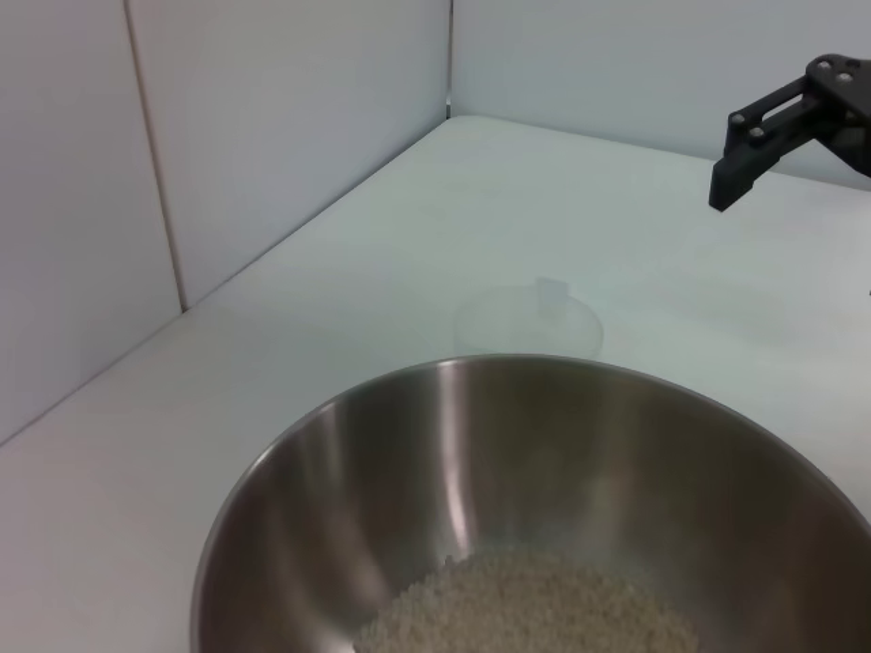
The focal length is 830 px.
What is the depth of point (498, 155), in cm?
72.9
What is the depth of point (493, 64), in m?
0.770
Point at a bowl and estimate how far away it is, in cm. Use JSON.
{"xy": [609, 468], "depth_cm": 35.4}
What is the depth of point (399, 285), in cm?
55.8
